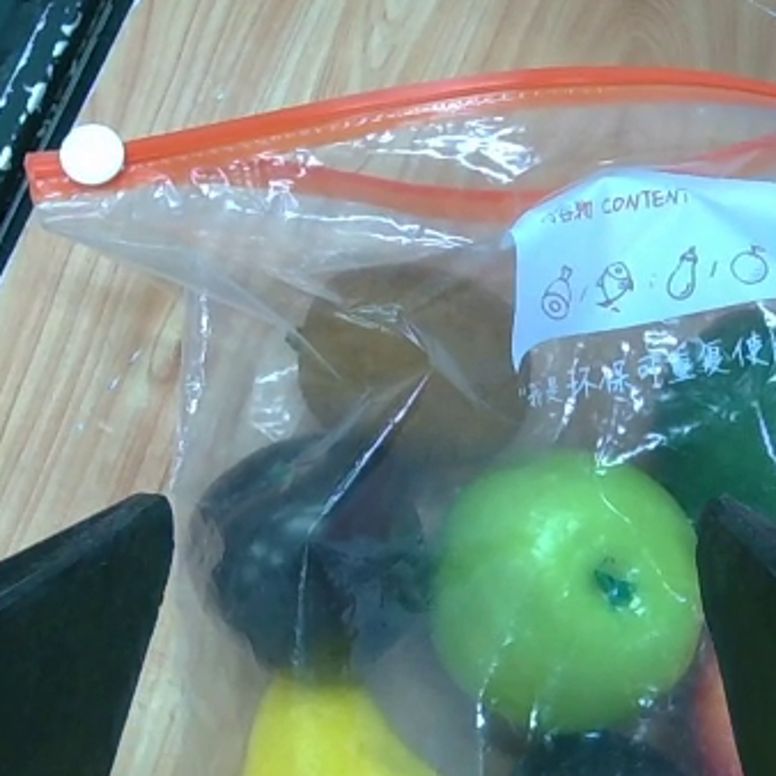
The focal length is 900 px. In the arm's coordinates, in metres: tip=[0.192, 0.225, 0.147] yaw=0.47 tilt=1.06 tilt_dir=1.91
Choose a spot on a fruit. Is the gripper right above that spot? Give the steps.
Fruit: at (563, 572)
Going straight down, the gripper lands at: (372, 538)
Error right in the image ≈ 0.046 m
Error up in the image ≈ -0.008 m
Image right, in the arm's axes = (cos(yaw), sin(yaw)) = (cos(0.47), sin(0.47)) = (0.892, 0.453)
Image up, in the arm's axes = (-sin(yaw), cos(yaw)) = (-0.453, 0.892)
Move = error right * image right + error up * image up = 0.046 * (0.892, 0.453) + (-0.008) * (-0.453, 0.892) = (0.045, 0.014) m
New position = tip + move = (0.192, 0.225) + (0.045, 0.014) = (0.237, 0.239) m
Distance to move = sqrt(0.045^2 + 0.014^2) = 0.047 m
Lined up (within 0.02 m)? 0.047 >= 0.02, so no
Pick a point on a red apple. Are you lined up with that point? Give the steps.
Red apple: at (708, 708)
Going straight down, the gripper lands at: (372, 538)
Error right in the image ≈ 0.092 m
Error up in the image ≈ -0.044 m
Image right, in the arm's axes = (cos(yaw), sin(yaw)) = (cos(0.47), sin(0.47)) = (0.892, 0.453)
Image up, in the arm's axes = (-sin(yaw), cos(yaw)) = (-0.453, 0.892)
Move = error right * image right + error up * image up = 0.092 * (0.892, 0.453) + (-0.044) * (-0.453, 0.892) = (0.102, 0.002) m
New position = tip + move = (0.192, 0.225) + (0.102, 0.002) = (0.294, 0.227) m
Distance to move = sqrt(0.102^2 + 0.002^2) = 0.102 m
Lined up (within 0.02 m)? 0.102 >= 0.02, so no
